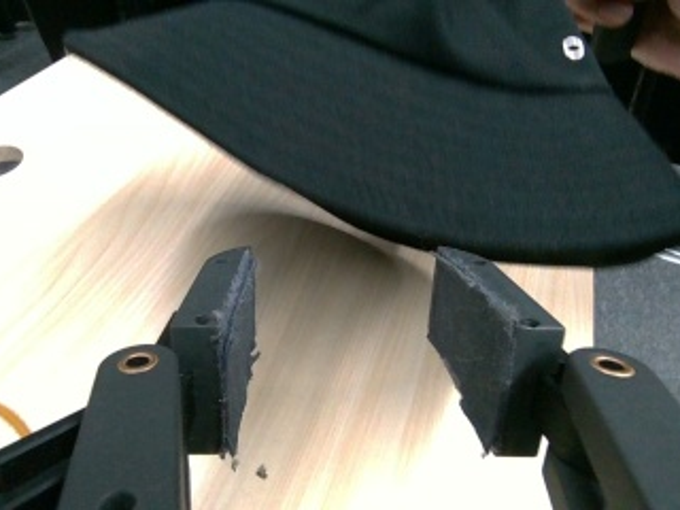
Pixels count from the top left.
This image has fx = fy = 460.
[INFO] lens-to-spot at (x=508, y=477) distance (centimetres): 26
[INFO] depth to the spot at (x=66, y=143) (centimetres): 42
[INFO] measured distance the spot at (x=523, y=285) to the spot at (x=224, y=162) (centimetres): 27
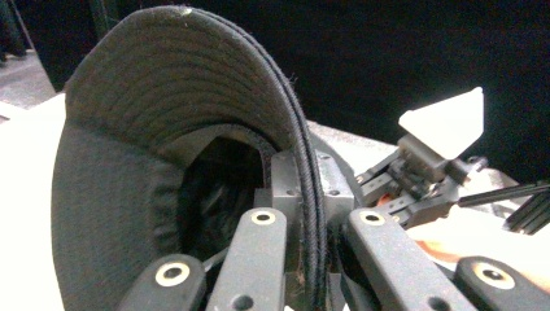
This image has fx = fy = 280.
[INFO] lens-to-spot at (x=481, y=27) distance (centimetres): 100
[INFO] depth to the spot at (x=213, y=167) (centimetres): 23
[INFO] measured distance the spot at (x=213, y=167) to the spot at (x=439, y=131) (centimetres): 18
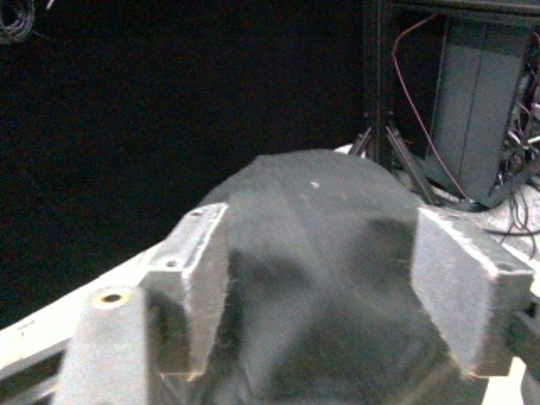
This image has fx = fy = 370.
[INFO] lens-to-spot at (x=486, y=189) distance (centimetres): 130
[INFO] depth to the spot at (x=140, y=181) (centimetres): 112
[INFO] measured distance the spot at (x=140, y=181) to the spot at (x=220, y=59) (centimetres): 43
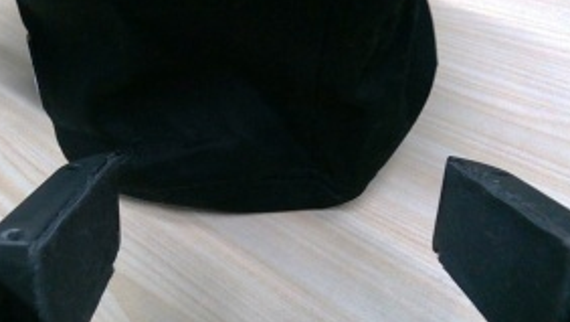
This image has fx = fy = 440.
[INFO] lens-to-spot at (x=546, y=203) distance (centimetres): 8
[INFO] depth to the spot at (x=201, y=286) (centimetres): 15
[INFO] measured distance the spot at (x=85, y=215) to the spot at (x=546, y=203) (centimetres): 8
